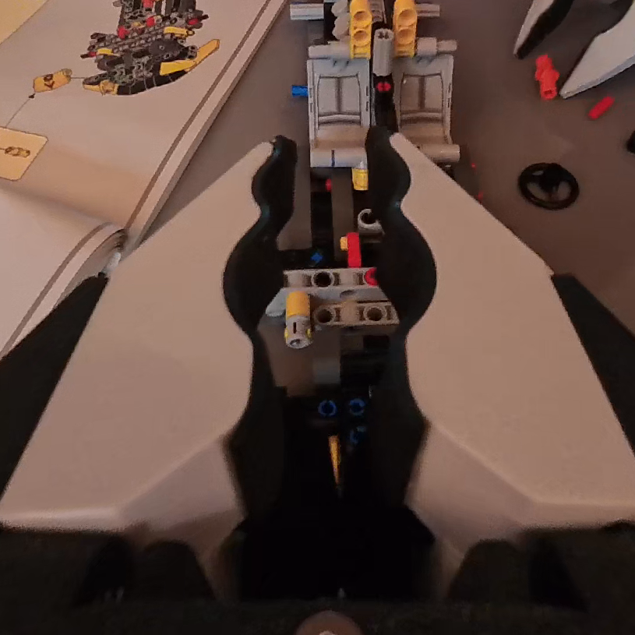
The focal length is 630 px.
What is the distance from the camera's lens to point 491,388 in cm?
7.9

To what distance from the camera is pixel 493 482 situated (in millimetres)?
70

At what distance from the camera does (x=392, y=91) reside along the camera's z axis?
0.220 meters

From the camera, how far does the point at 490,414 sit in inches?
3.00

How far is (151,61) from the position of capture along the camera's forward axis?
0.931ft

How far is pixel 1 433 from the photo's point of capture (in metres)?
0.076

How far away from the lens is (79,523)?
6.8cm
